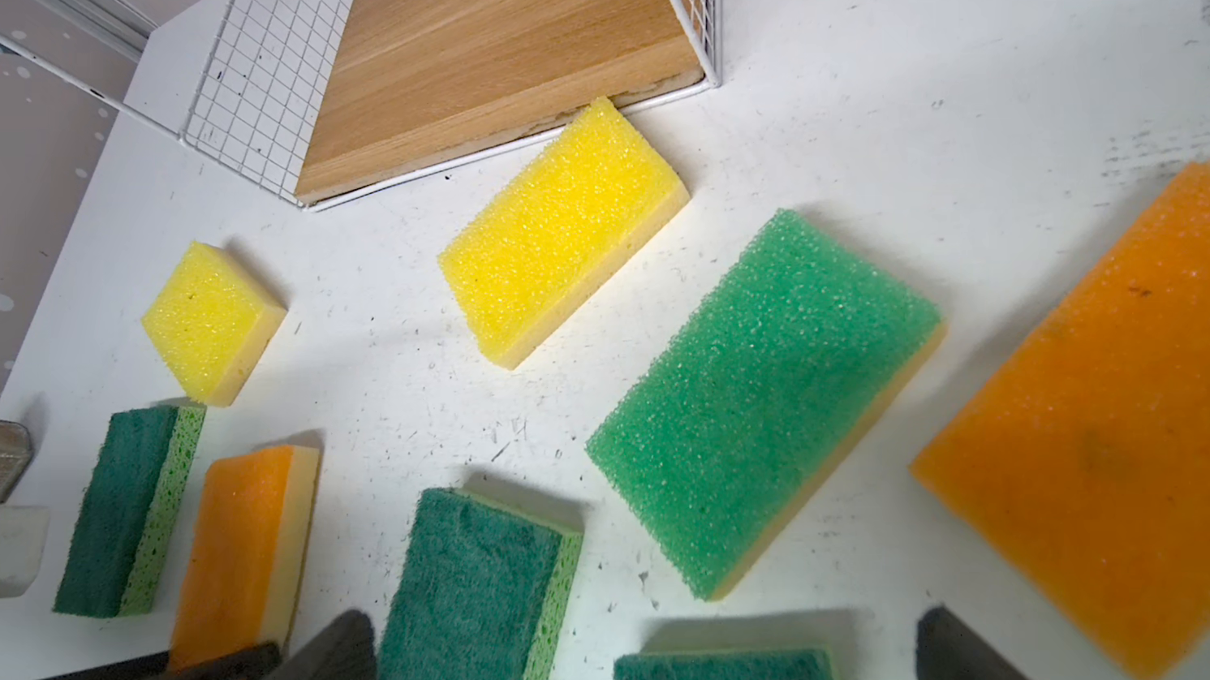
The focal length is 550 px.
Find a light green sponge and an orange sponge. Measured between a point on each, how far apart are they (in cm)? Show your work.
Light green sponge: at (763, 402), depth ≈ 18.6 cm
Orange sponge: at (1185, 418), depth ≈ 13.9 cm
Difference in the image plane ≈ 9.7 cm
Depth difference = 18.6 - 13.9 = 4.7 cm
Straight-line distance = sqrt(difference in the image plane^2 + depth difference^2) = sqrt(9.7^2 + 4.7^2) = 10.8 cm
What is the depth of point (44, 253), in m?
0.610
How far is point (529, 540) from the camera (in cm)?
20.7
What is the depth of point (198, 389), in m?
0.339
